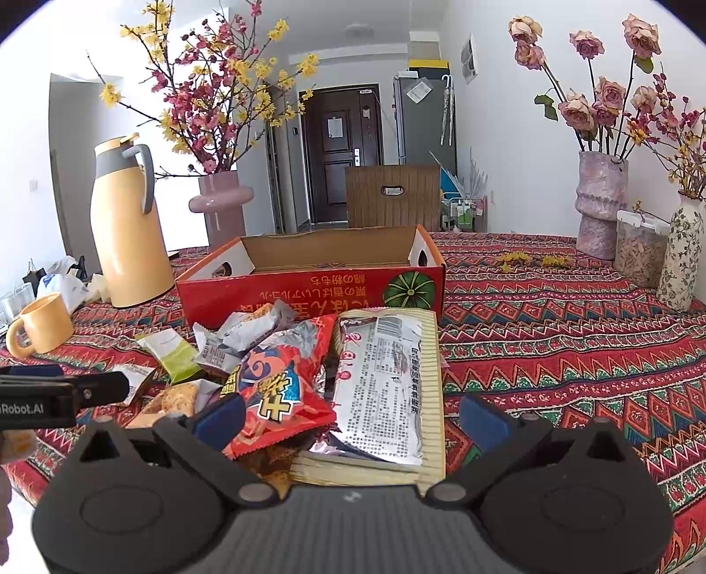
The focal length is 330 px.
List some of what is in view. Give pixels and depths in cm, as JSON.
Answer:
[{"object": "red cardboard box", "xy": [308, 287], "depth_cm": 35.4}, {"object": "red chip bag", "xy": [282, 388], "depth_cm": 18.9}]

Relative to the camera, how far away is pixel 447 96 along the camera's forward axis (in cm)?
247.8

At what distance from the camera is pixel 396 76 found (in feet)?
8.090

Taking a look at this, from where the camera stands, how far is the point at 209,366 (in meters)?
0.256

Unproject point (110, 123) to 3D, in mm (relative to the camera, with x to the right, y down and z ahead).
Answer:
(-2507, -2007, 2207)

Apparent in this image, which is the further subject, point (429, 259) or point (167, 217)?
point (167, 217)

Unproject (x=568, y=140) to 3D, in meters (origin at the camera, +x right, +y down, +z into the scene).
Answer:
(0.737, -0.611, 0.819)

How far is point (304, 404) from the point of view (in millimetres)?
179

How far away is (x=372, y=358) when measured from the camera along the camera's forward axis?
0.225 metres

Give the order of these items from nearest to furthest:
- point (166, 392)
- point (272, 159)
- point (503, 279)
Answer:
point (166, 392) → point (503, 279) → point (272, 159)

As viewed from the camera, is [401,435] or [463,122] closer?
[401,435]

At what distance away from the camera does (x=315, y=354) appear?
0.250m

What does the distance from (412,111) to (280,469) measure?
324.0 centimetres

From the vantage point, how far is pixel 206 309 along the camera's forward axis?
0.375 metres

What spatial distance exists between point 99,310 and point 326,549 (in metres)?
0.667

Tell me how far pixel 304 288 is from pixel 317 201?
188.26 inches

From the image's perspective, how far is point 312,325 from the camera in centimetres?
27.1

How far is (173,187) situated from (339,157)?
2695 millimetres
